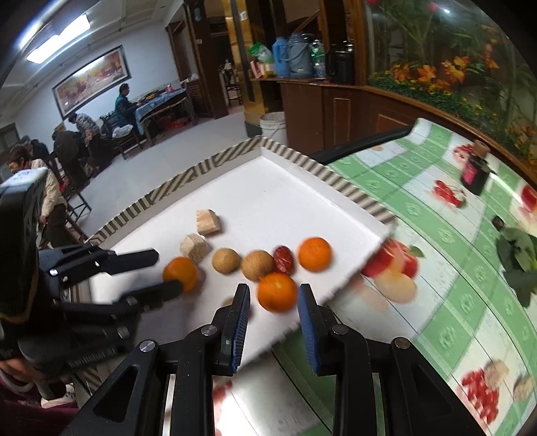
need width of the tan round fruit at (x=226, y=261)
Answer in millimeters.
Approx. 24 mm
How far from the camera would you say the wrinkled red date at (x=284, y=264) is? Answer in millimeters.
Approx. 177 mm
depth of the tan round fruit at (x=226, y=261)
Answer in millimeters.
Approx. 179 mm
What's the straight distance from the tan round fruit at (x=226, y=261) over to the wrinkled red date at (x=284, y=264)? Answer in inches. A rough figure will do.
Approx. 2 in
